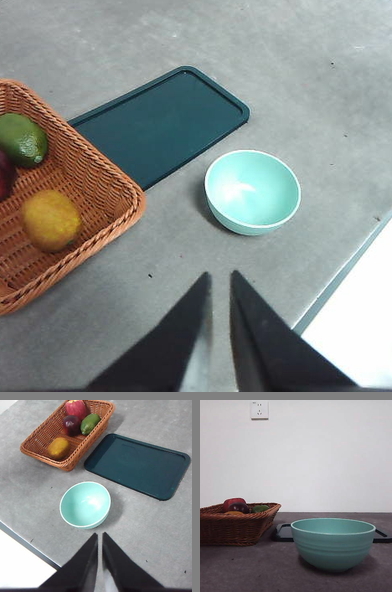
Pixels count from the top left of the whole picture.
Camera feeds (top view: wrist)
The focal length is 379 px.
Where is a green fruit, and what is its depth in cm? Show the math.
Position in the image: (20, 139)
Edges: (6, 153), (35, 123)
Span in pixels = √((35 - 6)² + (153 - 123)²) = 42 px
Actual span ≈ 5.1 cm
Distance from the camera = focal length · actual span / span in pixels = 379 · 5.1 / 42 = 46.0 cm
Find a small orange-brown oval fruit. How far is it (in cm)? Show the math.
Position in the image: (51, 219)
Edges: (36, 192), (65, 246)
Span in pixels = √((65 - 36)² + (246 - 192)²) = 61 px
Actual span ≈ 6.7 cm
Distance from the camera = focal length · actual span / span in pixels = 379 · 6.7 / 61 = 41.6 cm
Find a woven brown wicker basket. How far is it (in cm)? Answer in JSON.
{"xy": [107, 178], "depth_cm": 44.4}
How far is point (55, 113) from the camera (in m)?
0.48
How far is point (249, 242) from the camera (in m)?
0.48
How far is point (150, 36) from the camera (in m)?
0.72
